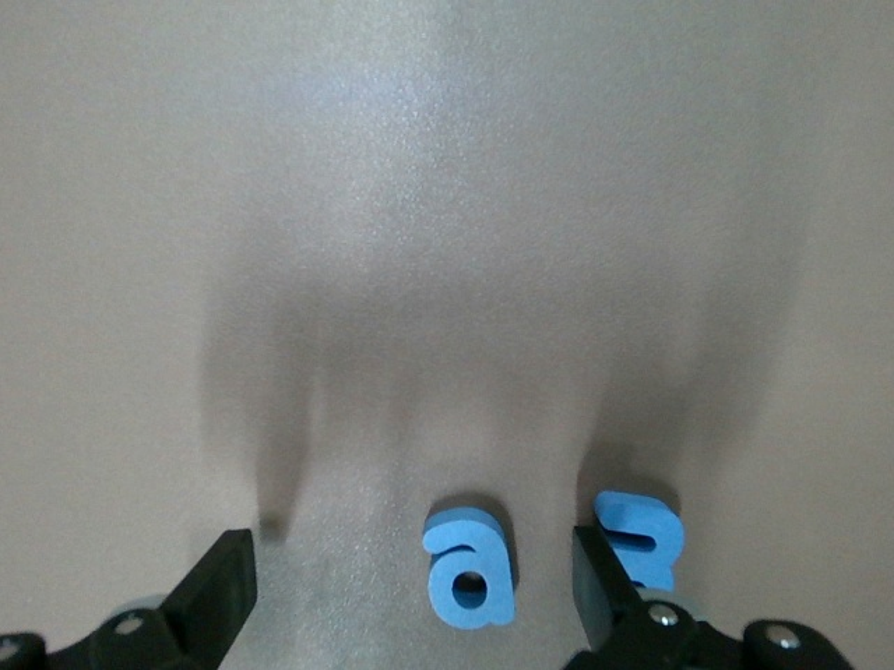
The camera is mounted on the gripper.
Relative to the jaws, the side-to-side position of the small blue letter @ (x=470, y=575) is 16 mm right.
